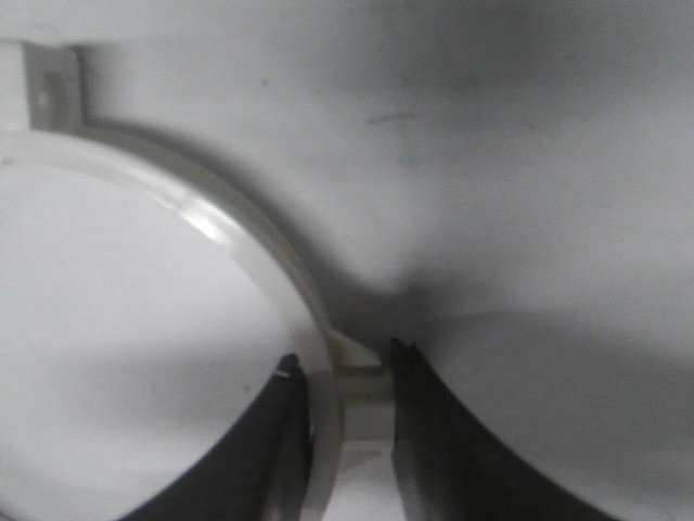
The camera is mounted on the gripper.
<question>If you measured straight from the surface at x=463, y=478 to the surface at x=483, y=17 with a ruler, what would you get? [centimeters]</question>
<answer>approx 8.6 centimeters</answer>
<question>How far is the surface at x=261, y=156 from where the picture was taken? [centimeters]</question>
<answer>About 11.7 centimeters from the camera.</answer>
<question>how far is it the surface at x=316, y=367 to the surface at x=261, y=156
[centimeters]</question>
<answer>It's about 4.7 centimeters.</answer>
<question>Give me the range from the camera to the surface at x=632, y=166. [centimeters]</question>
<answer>Around 11.4 centimeters.</answer>
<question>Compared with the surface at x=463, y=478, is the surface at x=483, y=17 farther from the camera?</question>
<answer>Yes</answer>
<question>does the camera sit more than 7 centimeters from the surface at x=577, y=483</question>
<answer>Yes</answer>
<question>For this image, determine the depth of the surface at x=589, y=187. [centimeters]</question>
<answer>11.5 centimeters from the camera.</answer>
